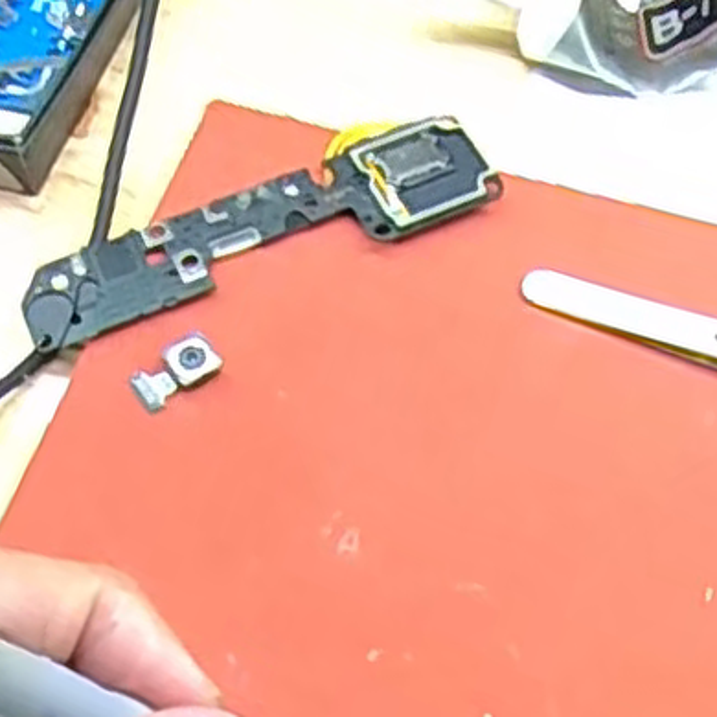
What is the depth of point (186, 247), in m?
0.272
